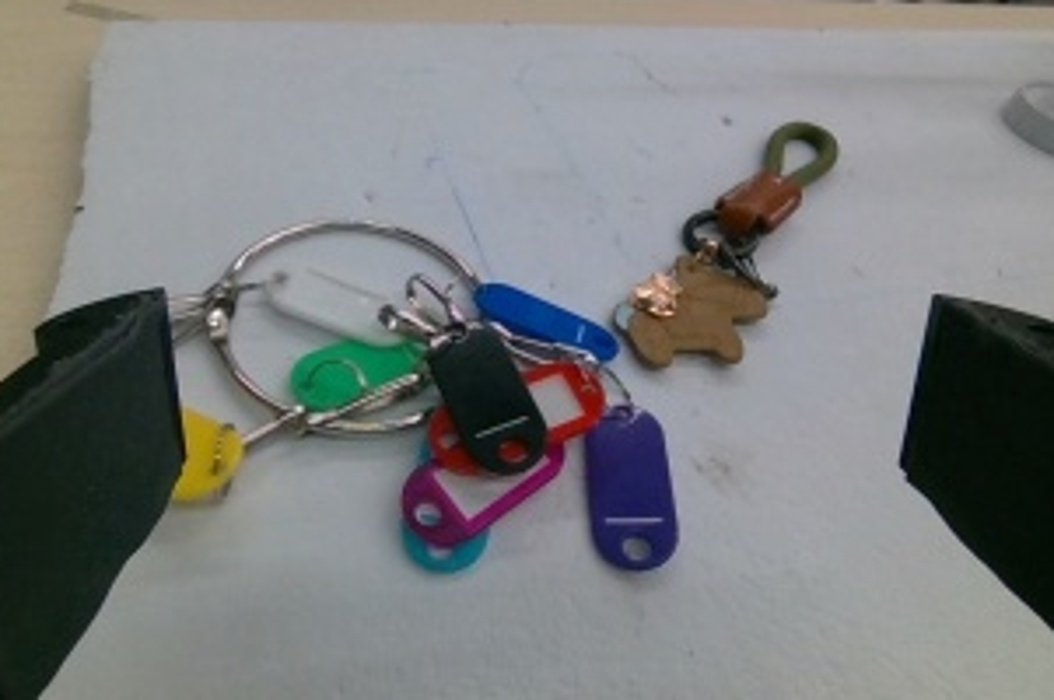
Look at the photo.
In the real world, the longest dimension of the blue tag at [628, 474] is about 0.04 meters.
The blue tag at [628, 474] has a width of 0.02 meters.
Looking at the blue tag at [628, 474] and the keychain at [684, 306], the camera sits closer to the blue tag.
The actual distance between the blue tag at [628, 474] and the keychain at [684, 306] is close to 0.07 meters.
